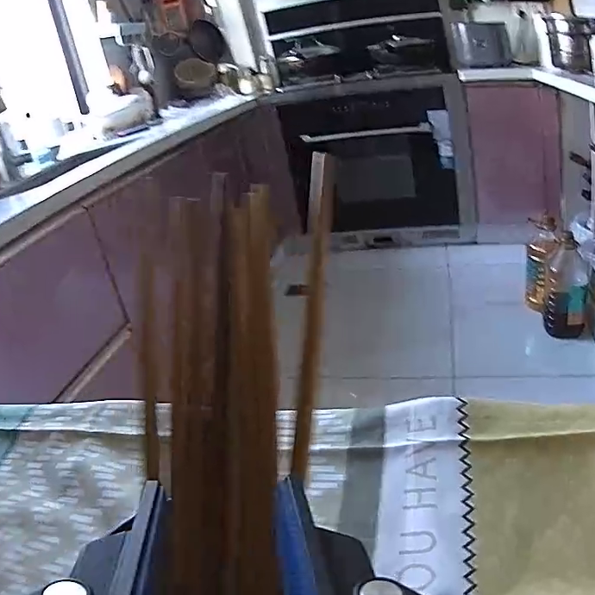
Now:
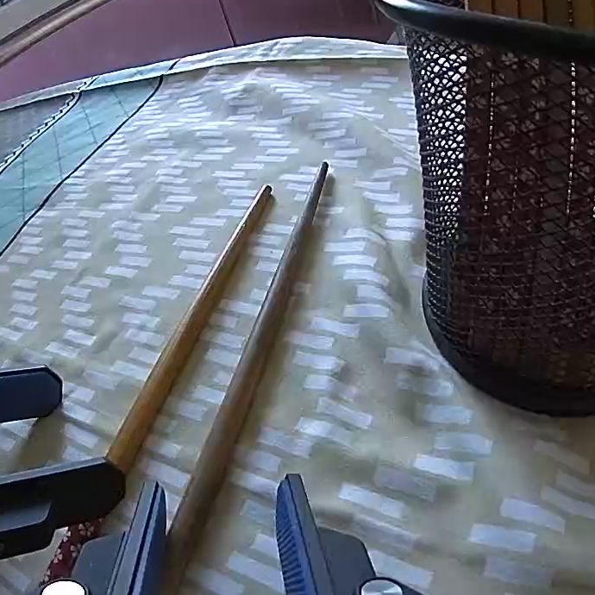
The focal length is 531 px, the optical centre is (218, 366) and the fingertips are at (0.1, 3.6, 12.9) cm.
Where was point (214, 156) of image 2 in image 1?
[44, 545]
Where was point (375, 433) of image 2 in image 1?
out of view
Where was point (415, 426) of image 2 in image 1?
out of view
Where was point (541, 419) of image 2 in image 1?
out of view
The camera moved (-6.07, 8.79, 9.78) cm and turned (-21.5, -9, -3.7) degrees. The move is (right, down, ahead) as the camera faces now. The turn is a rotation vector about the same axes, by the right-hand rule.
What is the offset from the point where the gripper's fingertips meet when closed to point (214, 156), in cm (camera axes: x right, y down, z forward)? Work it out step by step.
In image 1: (44, 545)
Lens distortion: too large to triangulate
Depth ≈ 24.9 cm
Right of the camera ≈ -0.2 cm
Down from the camera ≈ -10.4 cm
Offset = (right, down, depth) − fingertips = (-0.2, -10.4, 24.9) − (0.1, 3.6, 12.9) = (-0.3, -14.0, 12.0) cm
Between the fingers? no
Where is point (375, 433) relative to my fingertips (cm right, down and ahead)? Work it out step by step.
In image 1: out of view, so can't triangulate
Depth ≈ 13.3 cm
Right of the camera ≈ 4.1 cm
Down from the camera ≈ 1.7 cm
Offset = (right, down, depth) − fingertips = (4.1, 1.7, 13.3) − (0.1, 3.6, 12.9) = (4.0, -1.9, 0.4) cm
Between the fingers? maybe
